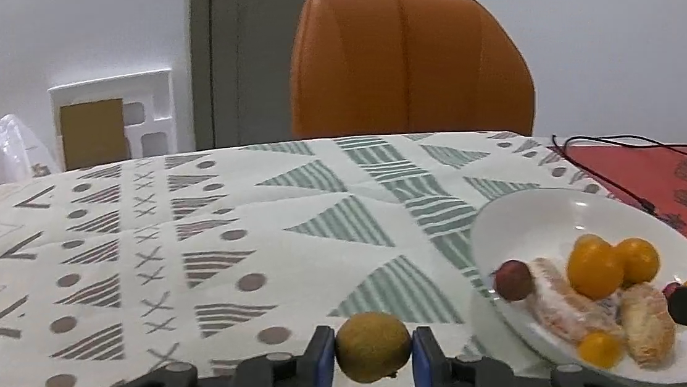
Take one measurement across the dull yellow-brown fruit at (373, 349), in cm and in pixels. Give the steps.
Actual size ≈ 2.3 cm
Edges: (373, 311), (373, 382)
Size in the image = 382 − 311 = 71 px
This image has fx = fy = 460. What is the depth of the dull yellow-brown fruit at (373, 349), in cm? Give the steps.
Distance from the camera = focal length × actual size ÷ size in the image = 460 × 2.3 ÷ 71 = 14.9 cm
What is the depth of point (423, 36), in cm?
77.5
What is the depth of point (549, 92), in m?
1.168
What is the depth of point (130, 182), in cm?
38.4
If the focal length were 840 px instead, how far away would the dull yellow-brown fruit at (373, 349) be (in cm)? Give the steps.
Distance from the camera = focal length × actual size ÷ size in the image = 840 × 2.3 ÷ 71 = 27.2 cm
